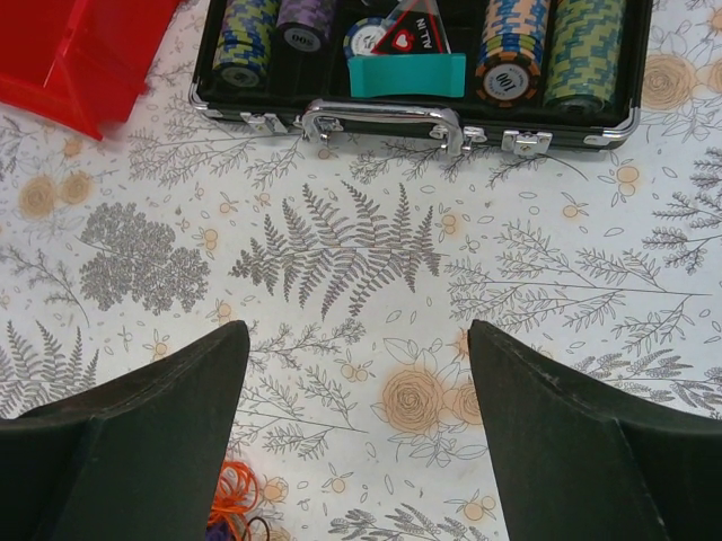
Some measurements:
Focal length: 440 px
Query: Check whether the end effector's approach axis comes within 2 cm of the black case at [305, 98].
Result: no
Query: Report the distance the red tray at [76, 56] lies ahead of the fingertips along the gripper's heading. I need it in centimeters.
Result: 23.2 cm
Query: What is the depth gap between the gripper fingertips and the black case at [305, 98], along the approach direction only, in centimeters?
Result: 20.3 cm
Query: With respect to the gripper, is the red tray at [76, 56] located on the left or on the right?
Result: left
